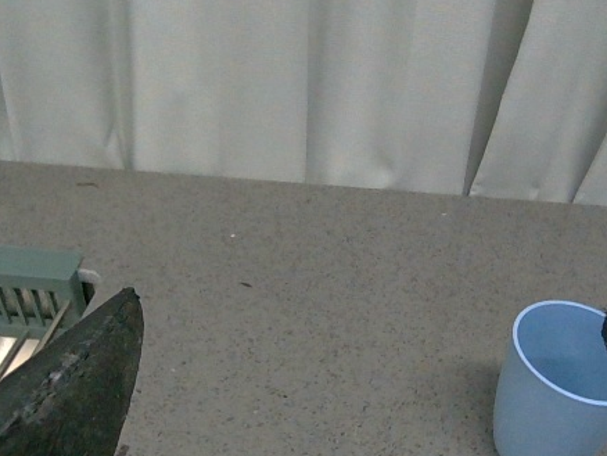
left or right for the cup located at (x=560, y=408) Right.
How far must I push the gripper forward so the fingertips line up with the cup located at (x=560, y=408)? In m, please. Approx. 0.129 meters.
